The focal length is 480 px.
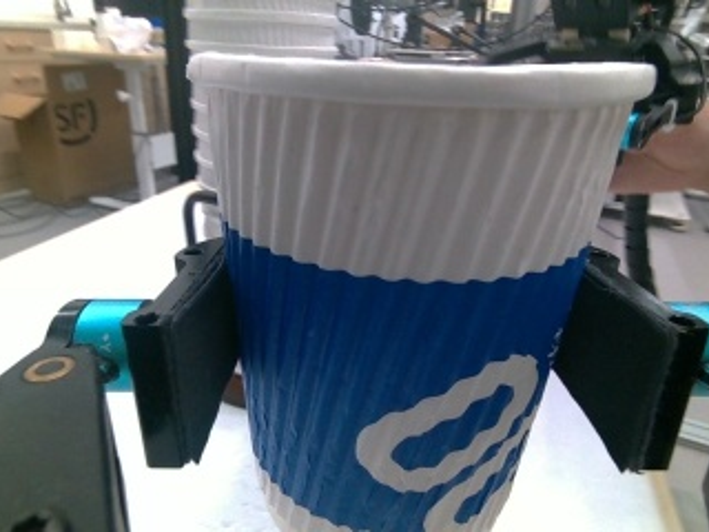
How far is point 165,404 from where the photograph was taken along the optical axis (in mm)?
70

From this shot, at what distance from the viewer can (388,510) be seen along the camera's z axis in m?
0.078

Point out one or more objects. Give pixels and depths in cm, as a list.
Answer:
- cup [408,311]: 6.1 cm

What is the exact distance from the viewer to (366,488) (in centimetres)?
7.5

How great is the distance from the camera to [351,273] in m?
0.060

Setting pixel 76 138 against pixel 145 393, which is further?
pixel 76 138

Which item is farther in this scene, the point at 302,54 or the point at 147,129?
the point at 147,129

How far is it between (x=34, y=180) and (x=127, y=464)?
2.673 metres

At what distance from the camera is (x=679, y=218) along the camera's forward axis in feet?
8.503

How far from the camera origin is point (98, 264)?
45.0 centimetres

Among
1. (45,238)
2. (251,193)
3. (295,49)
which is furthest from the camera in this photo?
(45,238)

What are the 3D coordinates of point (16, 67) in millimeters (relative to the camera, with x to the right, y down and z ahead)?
(-1725, -1013, 2404)

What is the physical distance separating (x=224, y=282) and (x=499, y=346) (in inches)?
1.84

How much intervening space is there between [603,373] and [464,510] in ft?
0.109

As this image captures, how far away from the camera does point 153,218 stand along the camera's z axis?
0.568 m

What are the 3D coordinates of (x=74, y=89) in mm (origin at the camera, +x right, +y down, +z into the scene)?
(-1319, -830, 2225)

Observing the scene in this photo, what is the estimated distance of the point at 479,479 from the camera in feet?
0.260

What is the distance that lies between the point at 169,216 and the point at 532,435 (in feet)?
1.535
